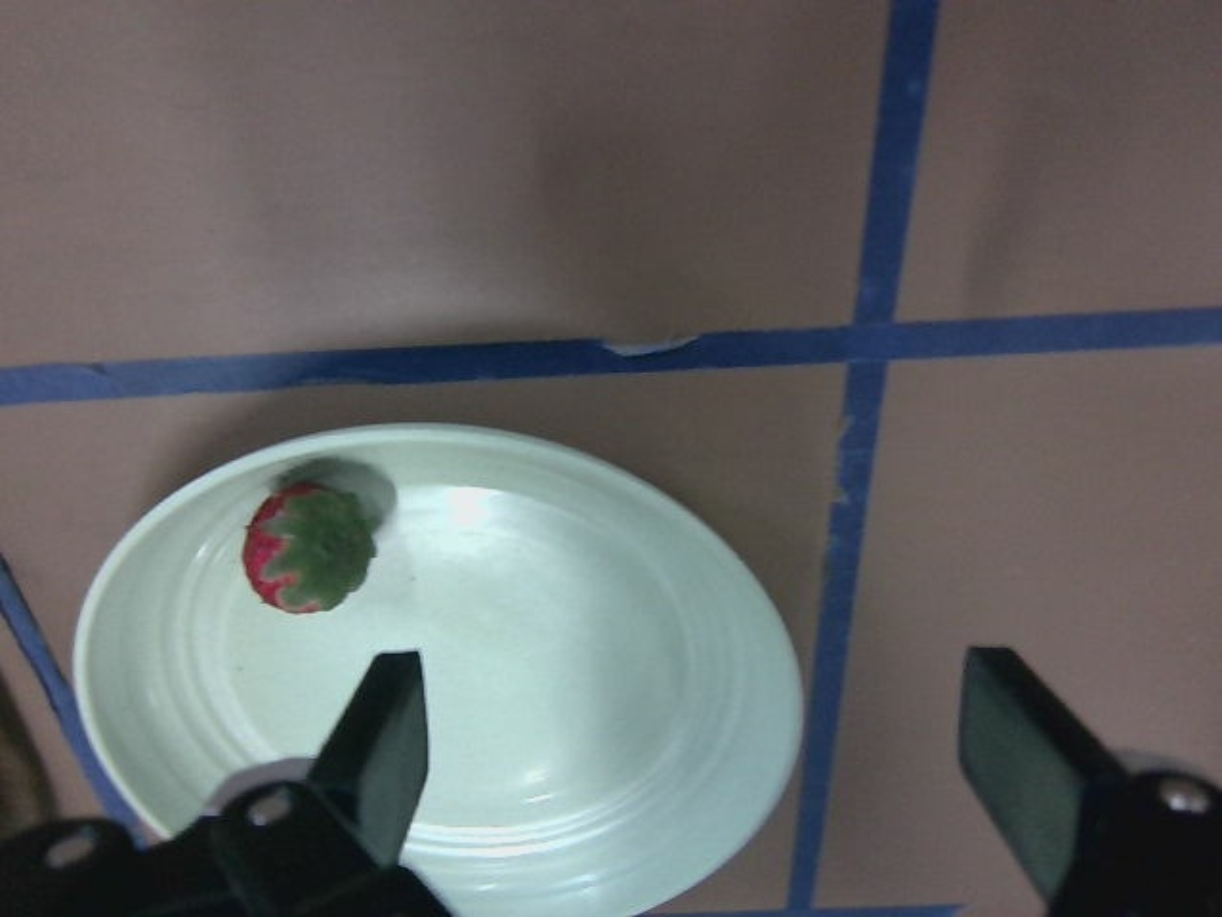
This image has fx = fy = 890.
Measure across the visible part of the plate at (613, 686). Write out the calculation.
True size: about 18.8 cm
Edge pixels: (102, 568), (792, 758)
Apparent size = sqrt((792 - 102)^2 + (758 - 568)^2) = 716 px
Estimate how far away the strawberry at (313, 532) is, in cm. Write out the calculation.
True size: about 3.1 cm
Edge pixels: (289, 612), (327, 488)
Apparent size = sqrt((327 - 289)^2 + (612 - 488)^2) = 130 px
Depth = focal length * true size / apparent size = 890 * 3.1 / 130 = 21.2 cm
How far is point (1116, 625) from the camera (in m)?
0.260
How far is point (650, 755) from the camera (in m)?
0.278
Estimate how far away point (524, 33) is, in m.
0.177
